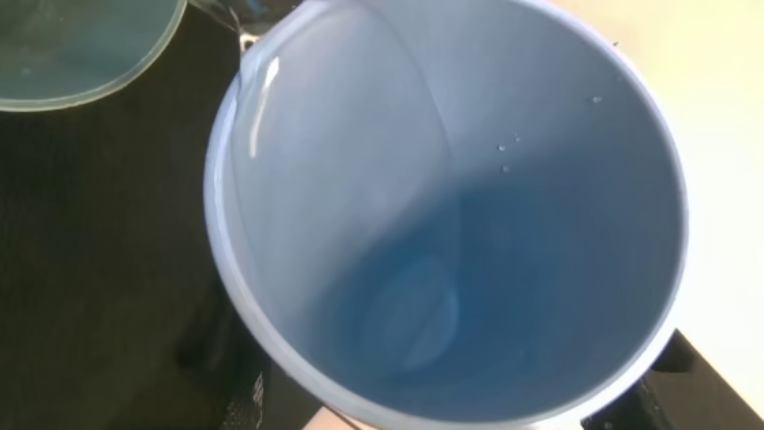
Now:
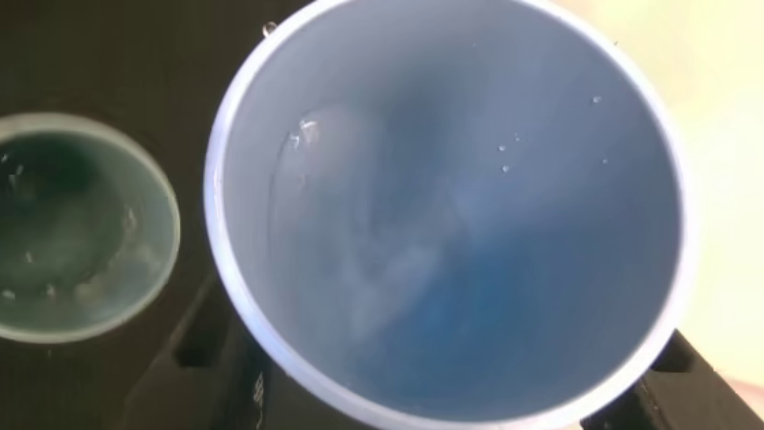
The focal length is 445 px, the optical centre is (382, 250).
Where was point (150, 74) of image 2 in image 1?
out of view
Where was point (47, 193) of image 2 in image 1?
out of view
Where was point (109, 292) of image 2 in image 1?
[20, 67]
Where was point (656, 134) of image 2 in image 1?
on the gripper
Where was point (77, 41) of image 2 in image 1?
out of view
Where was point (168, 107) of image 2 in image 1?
out of view
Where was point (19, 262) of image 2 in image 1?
out of view
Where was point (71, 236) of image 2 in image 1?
out of view
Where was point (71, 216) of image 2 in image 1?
out of view
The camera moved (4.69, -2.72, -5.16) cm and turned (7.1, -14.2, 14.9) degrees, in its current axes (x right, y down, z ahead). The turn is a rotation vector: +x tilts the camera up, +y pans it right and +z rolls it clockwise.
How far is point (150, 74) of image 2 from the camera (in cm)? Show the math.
Match in image 1: out of view, so can't triangulate
Depth by eye ≈ 24.6 cm
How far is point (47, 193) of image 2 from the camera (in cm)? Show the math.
Match in image 1: out of view, so can't triangulate
Depth by eye ≈ 20.9 cm
